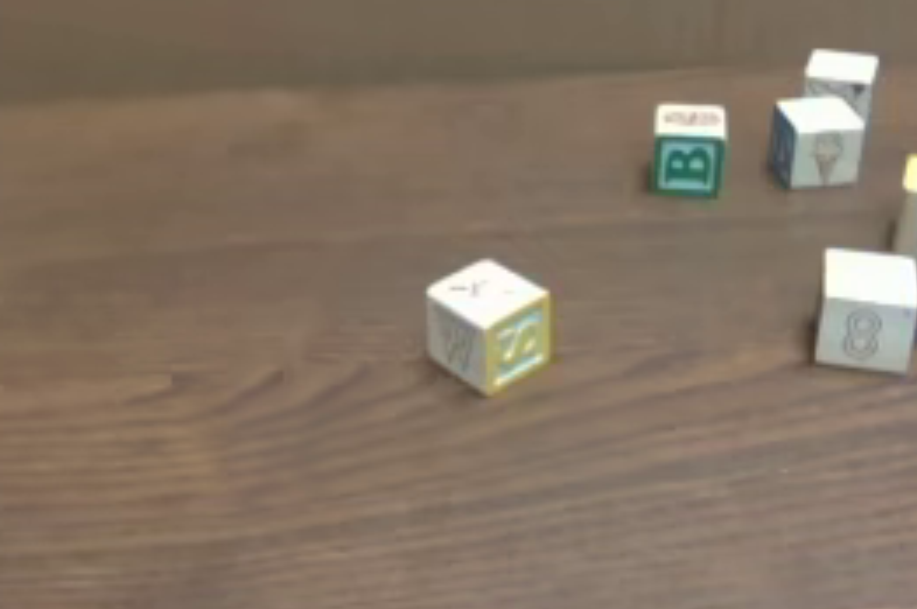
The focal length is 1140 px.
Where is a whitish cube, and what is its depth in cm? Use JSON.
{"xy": [813, 127], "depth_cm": 48.4}
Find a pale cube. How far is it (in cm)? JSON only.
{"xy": [488, 302], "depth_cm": 37.9}
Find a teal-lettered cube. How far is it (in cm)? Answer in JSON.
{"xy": [687, 124], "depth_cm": 48.9}
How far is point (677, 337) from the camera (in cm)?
40.7
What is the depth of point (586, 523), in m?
0.329
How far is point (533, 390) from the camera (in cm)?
38.4
